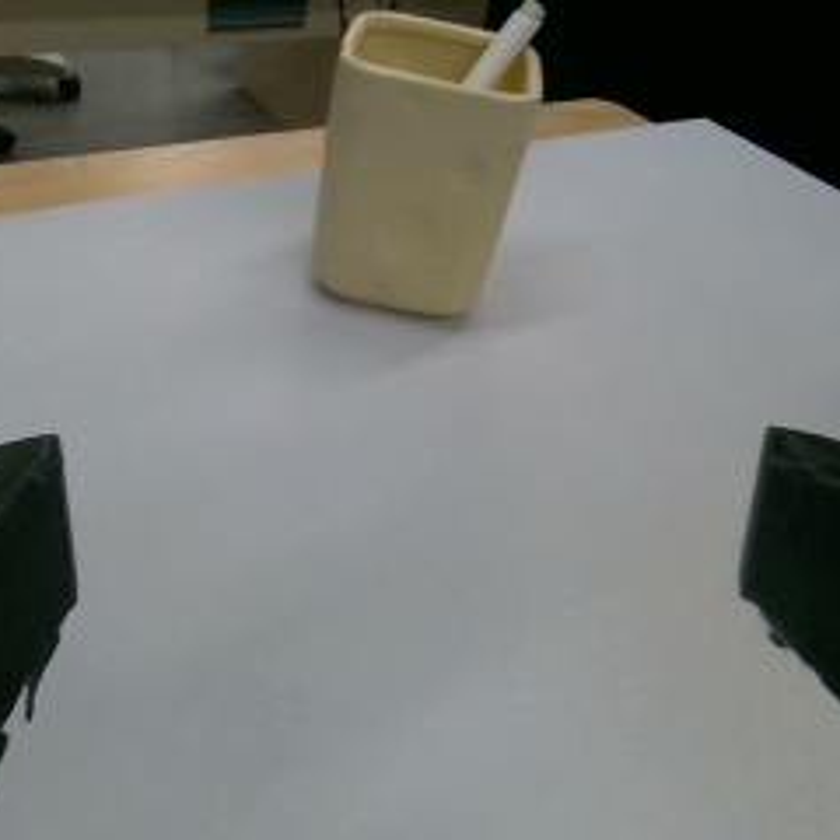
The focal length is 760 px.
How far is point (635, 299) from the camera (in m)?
0.406
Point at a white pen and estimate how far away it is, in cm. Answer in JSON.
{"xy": [512, 47], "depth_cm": 33.1}
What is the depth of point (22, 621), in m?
0.079
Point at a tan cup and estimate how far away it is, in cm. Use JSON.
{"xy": [425, 138], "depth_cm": 29.7}
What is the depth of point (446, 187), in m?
0.310
